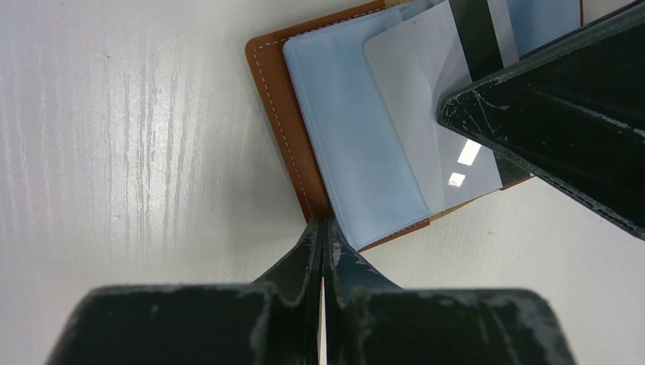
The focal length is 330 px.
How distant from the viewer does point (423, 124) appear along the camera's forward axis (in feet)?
0.452

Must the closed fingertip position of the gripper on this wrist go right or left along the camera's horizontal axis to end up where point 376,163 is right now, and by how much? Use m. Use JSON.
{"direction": "right", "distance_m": 0.022}

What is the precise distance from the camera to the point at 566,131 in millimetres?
101

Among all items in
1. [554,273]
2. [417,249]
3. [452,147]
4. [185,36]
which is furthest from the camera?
[554,273]

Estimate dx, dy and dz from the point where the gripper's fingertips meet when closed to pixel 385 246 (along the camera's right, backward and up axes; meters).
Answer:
(0.031, -0.015, -0.013)

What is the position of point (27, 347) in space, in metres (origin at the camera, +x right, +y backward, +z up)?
(-0.120, -0.130, -0.065)

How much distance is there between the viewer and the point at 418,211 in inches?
5.87

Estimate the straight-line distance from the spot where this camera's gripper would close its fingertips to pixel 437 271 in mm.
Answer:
74

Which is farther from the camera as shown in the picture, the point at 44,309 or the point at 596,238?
the point at 596,238

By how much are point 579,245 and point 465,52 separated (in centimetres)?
15.5

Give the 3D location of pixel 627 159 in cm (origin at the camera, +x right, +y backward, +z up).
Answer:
(8.5, -9.2, 0.7)

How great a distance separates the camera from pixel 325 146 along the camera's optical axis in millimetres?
132

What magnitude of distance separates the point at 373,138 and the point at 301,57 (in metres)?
0.043

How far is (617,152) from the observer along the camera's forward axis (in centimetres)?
9.3

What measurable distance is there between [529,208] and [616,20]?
12.1 centimetres

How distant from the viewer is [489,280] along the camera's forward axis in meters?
0.190

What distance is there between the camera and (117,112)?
0.118 meters

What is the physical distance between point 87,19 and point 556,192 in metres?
0.233

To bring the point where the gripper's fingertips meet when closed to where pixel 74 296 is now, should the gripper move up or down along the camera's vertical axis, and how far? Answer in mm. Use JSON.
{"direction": "down", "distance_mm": 27}

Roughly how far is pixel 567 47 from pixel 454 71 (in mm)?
43

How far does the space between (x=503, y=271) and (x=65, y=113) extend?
22.3cm

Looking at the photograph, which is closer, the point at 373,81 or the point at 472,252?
the point at 373,81

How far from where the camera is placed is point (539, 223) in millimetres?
189

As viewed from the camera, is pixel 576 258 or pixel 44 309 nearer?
pixel 44 309

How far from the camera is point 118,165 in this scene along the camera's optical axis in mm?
123

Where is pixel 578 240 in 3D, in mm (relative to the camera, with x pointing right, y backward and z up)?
(156, -202, -35)

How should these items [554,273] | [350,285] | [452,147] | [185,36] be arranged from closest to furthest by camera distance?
[350,285], [185,36], [452,147], [554,273]
